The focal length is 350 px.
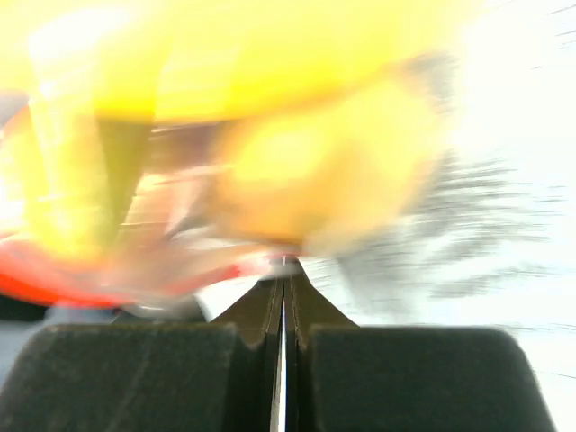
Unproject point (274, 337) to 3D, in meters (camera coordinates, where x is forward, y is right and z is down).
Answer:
(0.068, -0.003, 0.023)

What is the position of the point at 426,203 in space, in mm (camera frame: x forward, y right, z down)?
(153, 60, -7)

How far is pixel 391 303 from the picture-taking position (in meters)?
0.166

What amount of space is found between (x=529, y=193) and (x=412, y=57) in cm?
7.2

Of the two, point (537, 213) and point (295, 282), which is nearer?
point (295, 282)

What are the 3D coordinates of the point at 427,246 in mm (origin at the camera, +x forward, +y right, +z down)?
(155, 61, 11)

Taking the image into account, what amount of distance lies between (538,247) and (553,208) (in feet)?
0.050

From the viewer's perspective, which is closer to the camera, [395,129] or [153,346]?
[153,346]

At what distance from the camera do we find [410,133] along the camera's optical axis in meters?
0.151

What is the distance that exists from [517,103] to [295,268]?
0.342 feet

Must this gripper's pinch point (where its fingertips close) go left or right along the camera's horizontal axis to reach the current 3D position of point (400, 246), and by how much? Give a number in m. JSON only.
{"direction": "right", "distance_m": 0.052}

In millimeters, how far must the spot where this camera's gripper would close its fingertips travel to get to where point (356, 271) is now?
43

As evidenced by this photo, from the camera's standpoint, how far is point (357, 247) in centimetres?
17.2

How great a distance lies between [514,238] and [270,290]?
10.1 cm

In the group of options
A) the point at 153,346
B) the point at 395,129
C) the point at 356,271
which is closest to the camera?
the point at 153,346

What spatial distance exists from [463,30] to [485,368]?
0.149 m

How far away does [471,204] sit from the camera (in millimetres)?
144

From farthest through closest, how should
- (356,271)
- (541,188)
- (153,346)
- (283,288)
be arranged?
(356,271) > (541,188) > (283,288) > (153,346)

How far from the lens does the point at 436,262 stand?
0.503 ft

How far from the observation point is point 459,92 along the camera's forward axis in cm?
14.2

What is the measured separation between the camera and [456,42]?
0.140 metres

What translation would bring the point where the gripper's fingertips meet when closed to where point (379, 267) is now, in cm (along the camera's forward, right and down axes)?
(1.8, 4.5, 0.4)

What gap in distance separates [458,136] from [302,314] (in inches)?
4.14

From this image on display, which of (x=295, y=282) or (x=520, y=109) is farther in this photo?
(x=520, y=109)

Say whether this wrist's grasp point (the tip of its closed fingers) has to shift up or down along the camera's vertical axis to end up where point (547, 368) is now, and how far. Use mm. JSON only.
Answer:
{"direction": "down", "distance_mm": 39}

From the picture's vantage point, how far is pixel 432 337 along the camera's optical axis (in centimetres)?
3.3

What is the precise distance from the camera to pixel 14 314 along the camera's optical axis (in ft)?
0.673
